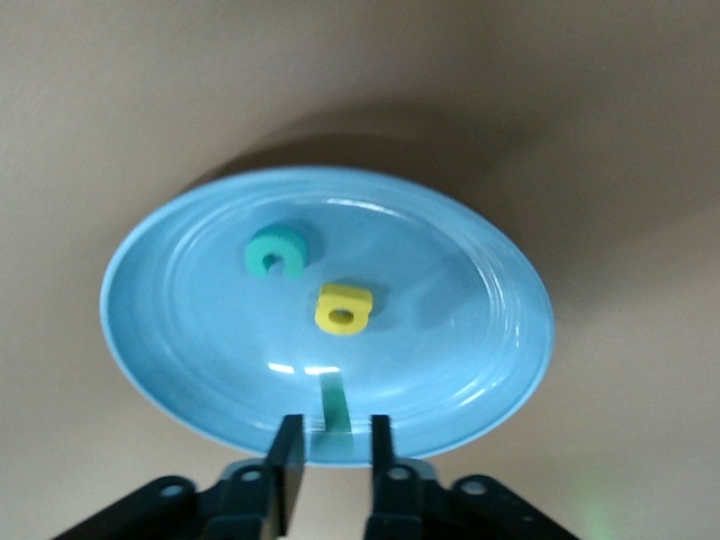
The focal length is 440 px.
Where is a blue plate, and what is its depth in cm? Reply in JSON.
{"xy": [221, 343], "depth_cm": 21.8}
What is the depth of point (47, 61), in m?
0.141
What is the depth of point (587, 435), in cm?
28.3
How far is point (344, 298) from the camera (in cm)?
19.2
